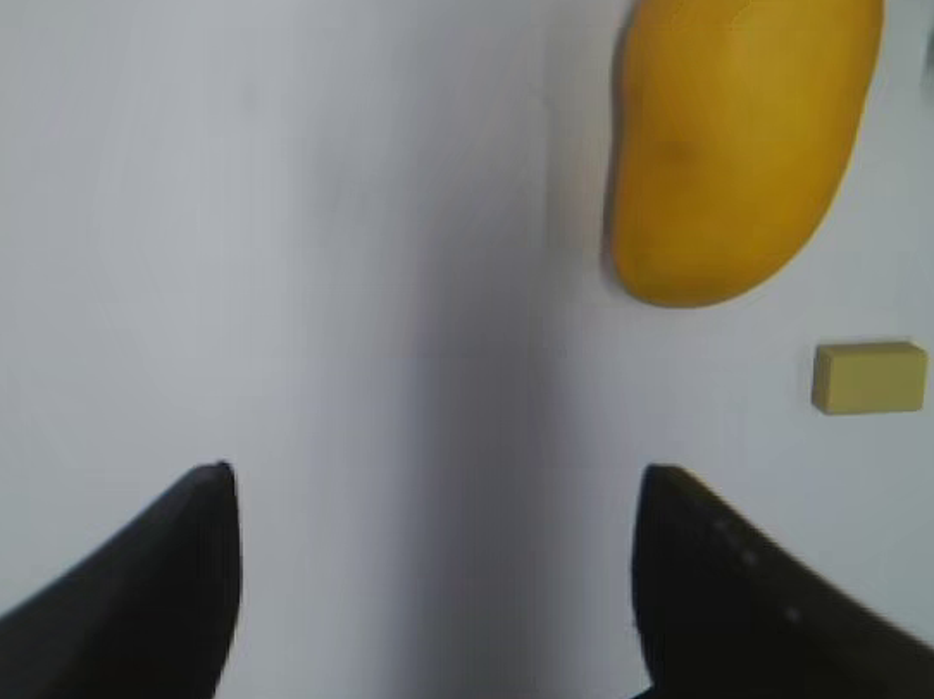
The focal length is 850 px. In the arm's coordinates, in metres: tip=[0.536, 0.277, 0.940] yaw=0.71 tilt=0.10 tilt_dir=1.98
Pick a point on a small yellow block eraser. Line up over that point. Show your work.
Small yellow block eraser: at (874, 377)
Spot straight below the gripper: (413, 281)
Gap right in the picture ≈ 0.149 m
Gap up in the picture ≈ -0.029 m
Picture right, in the arm's axes = (cos(yaw), sin(yaw)) = (cos(0.71), sin(0.71)) = (0.758, 0.652)
Picture up, in the arm's axes = (-sin(yaw), cos(yaw)) = (-0.652, 0.758)
Move = gap right × picture right + gap up × picture up = 0.149 × (0.758, 0.652) + (-0.029) × (-0.652, 0.758) = (0.132, 0.075) m
Goal = tip + move = (0.536, 0.277) + (0.132, 0.075) = (0.668, 0.352) m
Length of the move = √(0.132² + 0.075²) = 0.152 m
Lined up before the move (within 0.02 m)? 0.152 ≥ 0.02, so no
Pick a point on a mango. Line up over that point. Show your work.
Mango: at (752, 38)
Spot straight below the gripper: (413, 281)
Gap right in the picture ≈ 0.080 m
Gap up in the picture ≈ 0.073 m
Picture right, in the arm's axes = (cos(yaw), sin(yaw)) = (cos(0.71), sin(0.71)) = (0.758, 0.652)
Picture up, in the arm's axes = (-sin(yaw), cos(yaw)) = (-0.652, 0.758)
Move = gap right × picture right + gap up × picture up = 0.080 × (0.758, 0.652) + 0.073 × (-0.652, 0.758) = (0.013, 0.107) m
Goal = tip + move = (0.536, 0.277) + (0.013, 0.107) = (0.549, 0.384) m
Length of the move = √(0.013² + 0.107²) = 0.108 m
Lined up before the move (within 0.02 m)? 0.108 ≥ 0.02, so no
